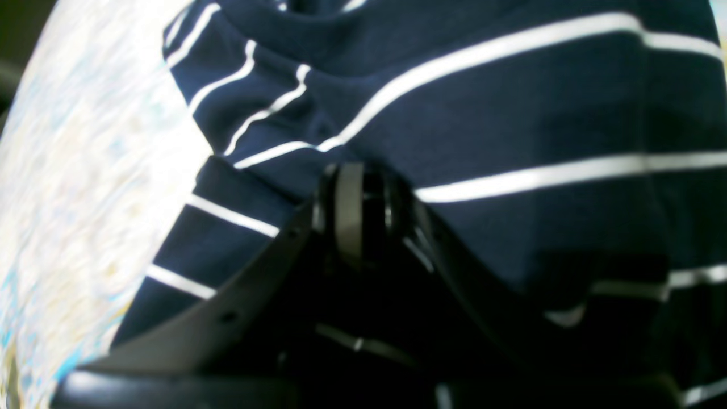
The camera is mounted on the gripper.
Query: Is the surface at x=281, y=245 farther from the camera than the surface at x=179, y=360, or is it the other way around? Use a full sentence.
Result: Of the surface at x=281, y=245 and the surface at x=179, y=360, the camera is farther from the surface at x=281, y=245.
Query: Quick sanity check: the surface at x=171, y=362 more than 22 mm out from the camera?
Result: Yes.
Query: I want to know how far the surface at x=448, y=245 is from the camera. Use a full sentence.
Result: The surface at x=448, y=245 sits 78 mm from the camera.
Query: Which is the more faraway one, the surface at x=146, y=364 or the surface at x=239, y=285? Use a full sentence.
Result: Between the surface at x=239, y=285 and the surface at x=146, y=364, the one that lies farther from the camera is the surface at x=239, y=285.
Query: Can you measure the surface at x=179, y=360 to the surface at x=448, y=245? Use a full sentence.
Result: Between the surface at x=179, y=360 and the surface at x=448, y=245, the distance is 60 mm.
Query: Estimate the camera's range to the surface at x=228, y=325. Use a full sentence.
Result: From the lens, the surface at x=228, y=325 is about 54 mm away.
